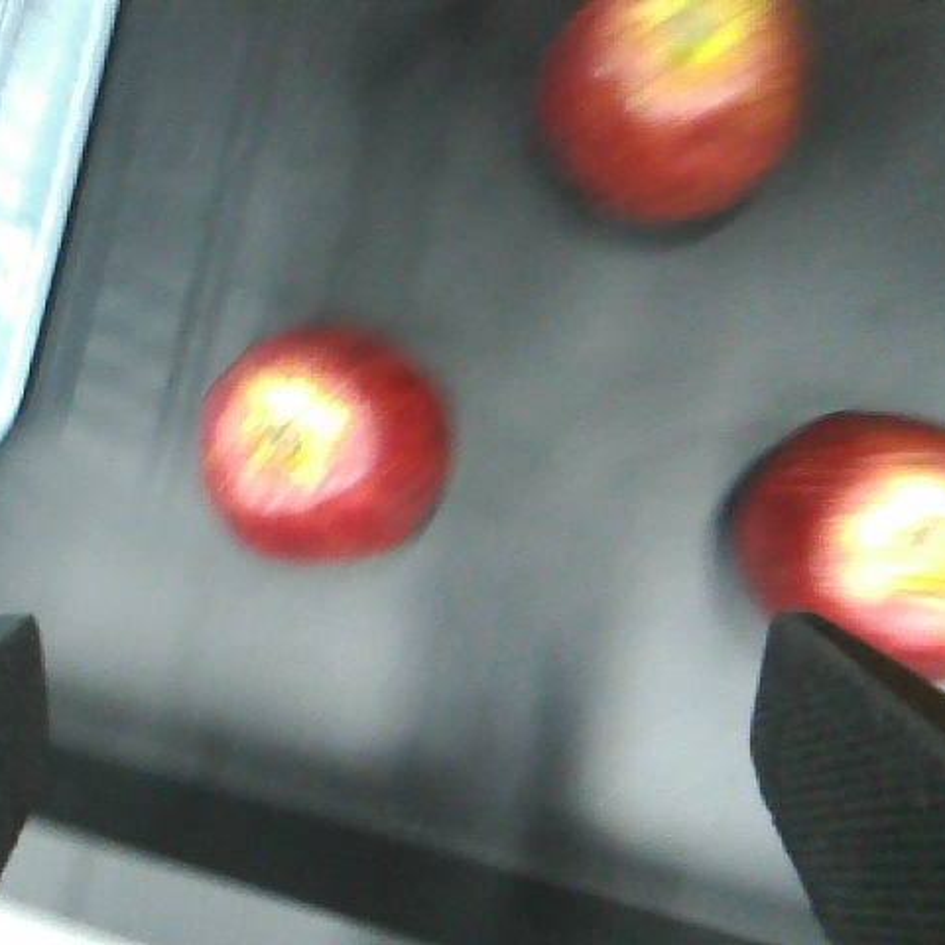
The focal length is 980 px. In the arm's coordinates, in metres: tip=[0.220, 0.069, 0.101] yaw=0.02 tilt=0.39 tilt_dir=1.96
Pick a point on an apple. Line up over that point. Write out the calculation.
Apple: at (327, 441)
Going straight down, the gripper lands at: (483, 533)
Error right in the image: about -0.036 m
Error up in the image: about 0.029 m
Image right, in the arm's axes = (cos(yaw), sin(yaw)) = (cos(0.02), sin(0.02)) = (1.000, 0.020)
Image up, in the arm's axes = (-sin(yaw), cos(yaw)) = (-0.020, 1.000)
Move = error right * image right + error up * image up = -0.036 * (1.000, 0.020) + 0.029 * (-0.020, 1.000) = (-0.037, 0.028) m
Goal = tip + move = (0.220, 0.069) + (-0.037, 0.028) = (0.183, 0.097) m
Distance to move = sqrt((-0.037)^2 + 0.028^2) = 0.046 m
Already lined up (within 0.02 m)? 0.046 >= 0.02, so no
